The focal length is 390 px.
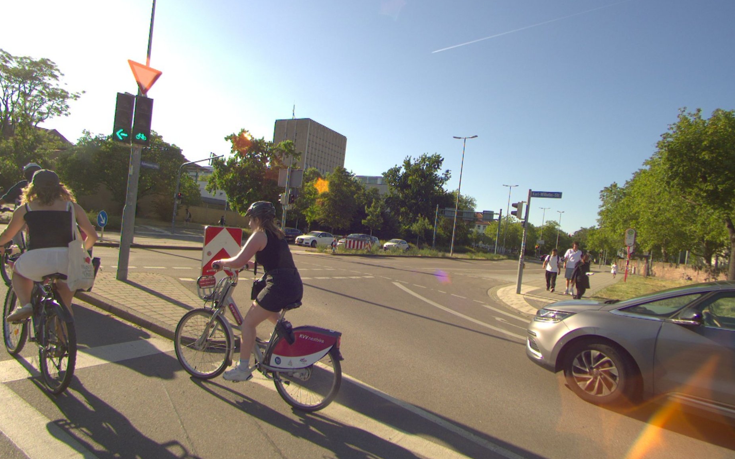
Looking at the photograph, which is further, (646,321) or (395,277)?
(395,277)

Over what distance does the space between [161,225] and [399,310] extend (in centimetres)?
3345

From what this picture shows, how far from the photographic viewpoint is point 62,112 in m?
49.3

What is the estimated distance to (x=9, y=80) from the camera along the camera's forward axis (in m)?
43.0

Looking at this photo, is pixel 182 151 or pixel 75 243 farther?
pixel 182 151

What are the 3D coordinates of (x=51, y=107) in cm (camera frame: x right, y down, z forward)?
(-3881, -1434, 4838)

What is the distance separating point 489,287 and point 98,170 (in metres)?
32.0

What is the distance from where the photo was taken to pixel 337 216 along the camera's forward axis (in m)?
64.6

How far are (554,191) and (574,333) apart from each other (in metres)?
9.76

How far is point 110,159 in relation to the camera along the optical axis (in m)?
31.9

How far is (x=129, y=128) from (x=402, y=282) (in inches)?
352

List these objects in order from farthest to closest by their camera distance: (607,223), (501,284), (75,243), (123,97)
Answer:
(607,223) → (501,284) → (123,97) → (75,243)

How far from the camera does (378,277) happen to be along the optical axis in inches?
532

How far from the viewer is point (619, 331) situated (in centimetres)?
440

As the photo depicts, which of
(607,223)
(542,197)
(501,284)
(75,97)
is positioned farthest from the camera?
(607,223)

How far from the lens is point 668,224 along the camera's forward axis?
4658 cm

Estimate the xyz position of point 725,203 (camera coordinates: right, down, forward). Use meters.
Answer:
(17.90, -1.25, 19.88)

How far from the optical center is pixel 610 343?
452 cm

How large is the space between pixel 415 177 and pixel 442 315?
232 ft

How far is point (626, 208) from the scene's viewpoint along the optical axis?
54.5m

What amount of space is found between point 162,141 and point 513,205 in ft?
101

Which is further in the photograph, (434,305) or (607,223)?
(607,223)

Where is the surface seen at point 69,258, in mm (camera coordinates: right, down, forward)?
(-2348, 221, 3076)
